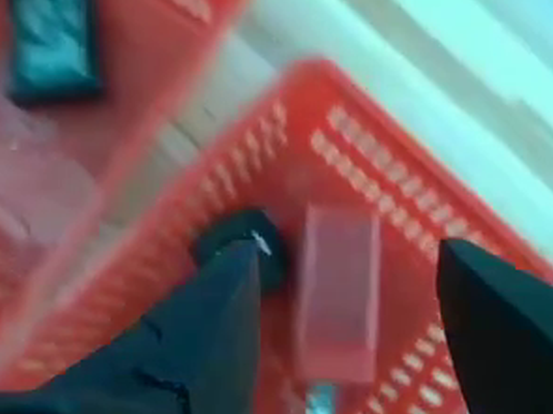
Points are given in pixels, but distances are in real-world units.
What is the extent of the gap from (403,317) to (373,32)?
11.8 centimetres

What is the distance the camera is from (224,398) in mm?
76

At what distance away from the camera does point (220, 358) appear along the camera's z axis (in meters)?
0.07

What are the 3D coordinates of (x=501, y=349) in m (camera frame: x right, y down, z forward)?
(0.030, 0.019, 0.080)

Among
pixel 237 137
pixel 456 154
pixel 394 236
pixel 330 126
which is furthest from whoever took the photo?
pixel 456 154

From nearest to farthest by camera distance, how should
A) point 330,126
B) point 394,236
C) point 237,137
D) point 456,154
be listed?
point 237,137 → point 330,126 → point 394,236 → point 456,154

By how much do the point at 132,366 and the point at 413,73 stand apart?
21.3 centimetres

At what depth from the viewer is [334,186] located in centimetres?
22.9

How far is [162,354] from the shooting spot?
67 mm

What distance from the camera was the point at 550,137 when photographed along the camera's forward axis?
25.1cm

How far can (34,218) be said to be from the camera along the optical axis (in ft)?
0.76

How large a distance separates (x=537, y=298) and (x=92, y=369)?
0.181ft

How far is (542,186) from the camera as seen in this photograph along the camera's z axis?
0.25 meters

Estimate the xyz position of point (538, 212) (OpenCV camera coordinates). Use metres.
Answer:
(0.108, 0.002, 0.247)

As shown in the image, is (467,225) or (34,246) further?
(34,246)

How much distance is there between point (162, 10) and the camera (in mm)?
241

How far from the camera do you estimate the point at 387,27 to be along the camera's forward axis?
252 millimetres

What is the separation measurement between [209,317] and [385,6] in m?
0.21

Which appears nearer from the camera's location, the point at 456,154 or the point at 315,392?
the point at 315,392

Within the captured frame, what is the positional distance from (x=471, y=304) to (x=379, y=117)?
0.10 metres

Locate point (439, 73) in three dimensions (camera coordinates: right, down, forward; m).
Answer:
(0.069, -0.056, 0.251)

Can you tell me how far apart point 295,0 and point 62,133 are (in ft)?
0.36

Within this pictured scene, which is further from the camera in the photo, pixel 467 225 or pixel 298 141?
pixel 298 141
